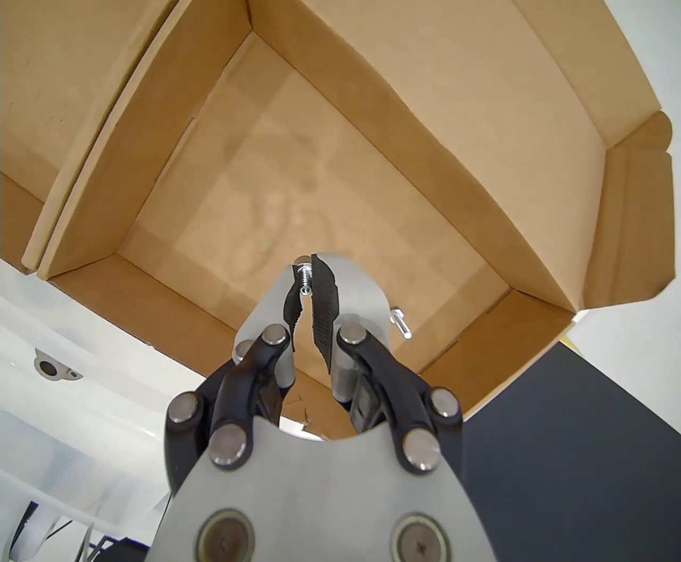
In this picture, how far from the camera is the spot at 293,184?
Maybe 20.4 centimetres.

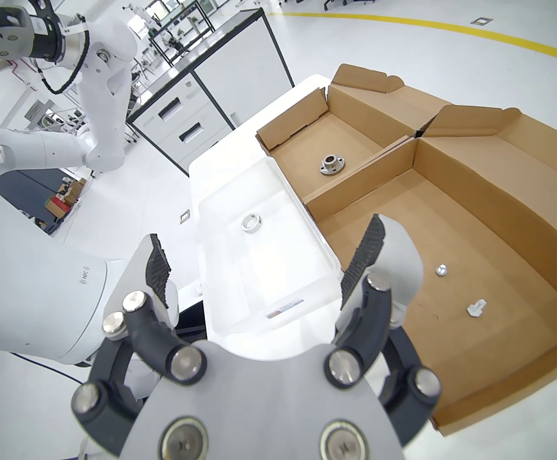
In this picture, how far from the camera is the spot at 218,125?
Maybe 105.3 centimetres.

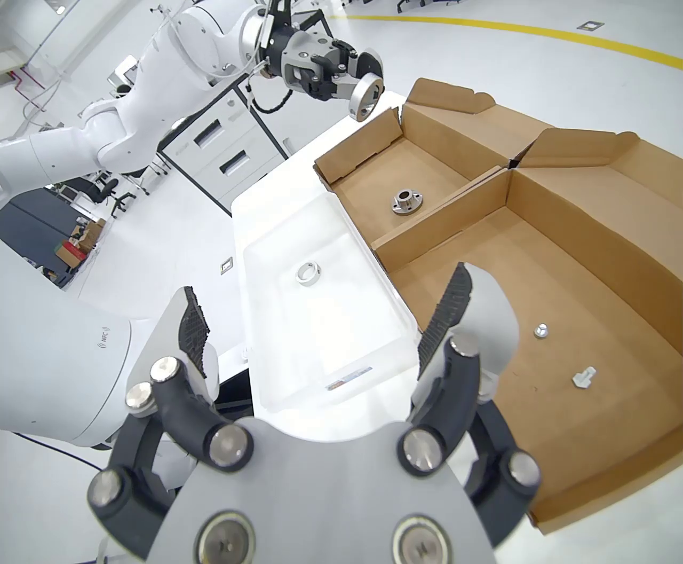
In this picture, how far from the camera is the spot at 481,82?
Maybe 164.0 centimetres.

